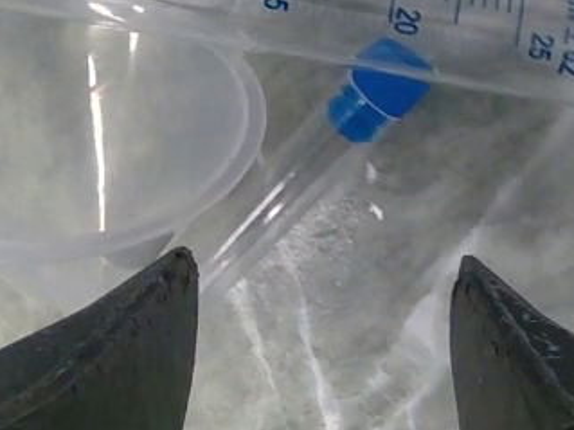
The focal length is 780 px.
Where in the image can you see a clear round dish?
(36, 135)

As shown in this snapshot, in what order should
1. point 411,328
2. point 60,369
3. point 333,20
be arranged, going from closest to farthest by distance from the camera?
point 60,369 < point 333,20 < point 411,328

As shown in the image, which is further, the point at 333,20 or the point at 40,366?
the point at 333,20

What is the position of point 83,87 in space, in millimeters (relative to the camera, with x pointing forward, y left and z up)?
(156, 40, 25)

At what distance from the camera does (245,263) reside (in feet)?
0.559

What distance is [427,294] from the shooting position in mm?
168

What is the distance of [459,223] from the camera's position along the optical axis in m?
0.159

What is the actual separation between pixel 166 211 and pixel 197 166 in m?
0.013

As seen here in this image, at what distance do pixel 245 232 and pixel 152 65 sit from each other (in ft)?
0.131

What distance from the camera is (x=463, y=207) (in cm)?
15.7

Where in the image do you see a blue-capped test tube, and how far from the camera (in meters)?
[373, 90], 0.137 meters

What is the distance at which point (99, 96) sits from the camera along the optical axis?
0.512 feet

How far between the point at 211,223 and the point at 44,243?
1.49 inches

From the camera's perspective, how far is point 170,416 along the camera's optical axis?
12.8 cm

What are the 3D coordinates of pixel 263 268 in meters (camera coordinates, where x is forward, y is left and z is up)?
(0.171, 0.005, -0.012)

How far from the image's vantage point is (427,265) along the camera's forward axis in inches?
6.50

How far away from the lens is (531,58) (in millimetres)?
127

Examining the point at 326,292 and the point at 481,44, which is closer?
the point at 481,44
